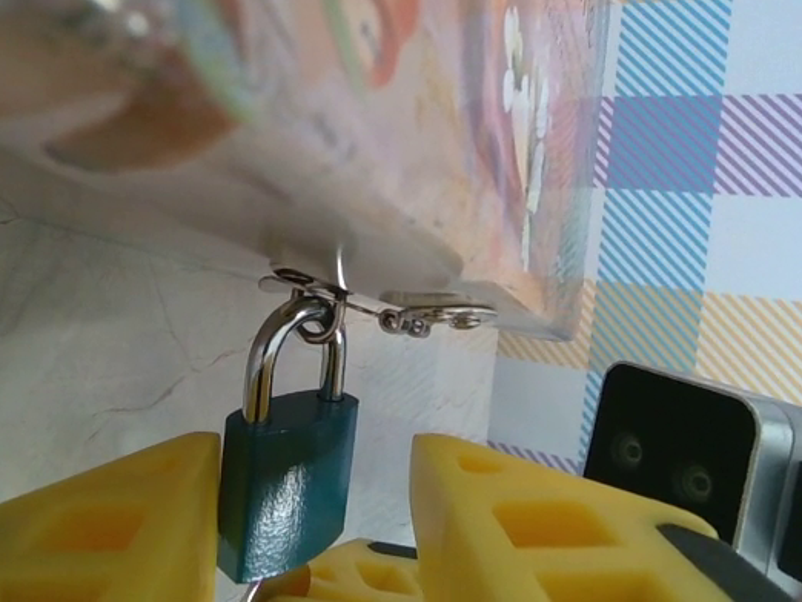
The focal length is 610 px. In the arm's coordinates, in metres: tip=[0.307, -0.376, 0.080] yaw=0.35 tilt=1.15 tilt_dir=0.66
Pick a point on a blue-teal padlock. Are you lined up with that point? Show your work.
Blue-teal padlock: at (288, 481)
Going straight down, the gripper lands at: (313, 461)
Offset right in the picture ~ -0.005 m
Offset up in the picture ~ -0.001 m
Picture right, in the arm's axes = (cos(yaw), sin(yaw)) = (cos(0.35), sin(0.35)) = (0.939, 0.343)
Picture up, in the arm's axes = (-sin(yaw), cos(yaw)) = (-0.343, 0.939)
Move = offset right * picture right + offset up * picture up = -0.005 * (0.939, 0.343) + (-0.001) * (-0.343, 0.939) = (-0.004, -0.003) m
Target = tip + move = (0.307, -0.376) + (-0.004, -0.003) = (0.303, -0.379) m
Length of the move = sqrt((-0.004)**2 + (-0.003)**2) = 0.005 m
Lined up (within 0.02 m)? 0.005 < 0.02, so yes
